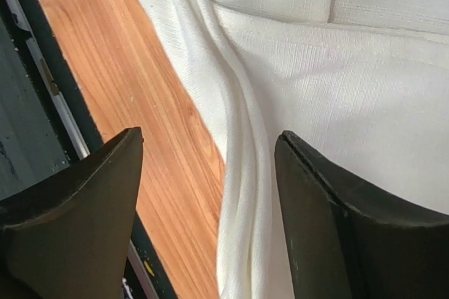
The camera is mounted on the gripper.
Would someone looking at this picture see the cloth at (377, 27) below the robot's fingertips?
No
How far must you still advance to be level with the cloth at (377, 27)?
1.9 inches
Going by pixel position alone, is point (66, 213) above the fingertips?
No
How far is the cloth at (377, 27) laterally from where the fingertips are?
Right by 2.9 inches
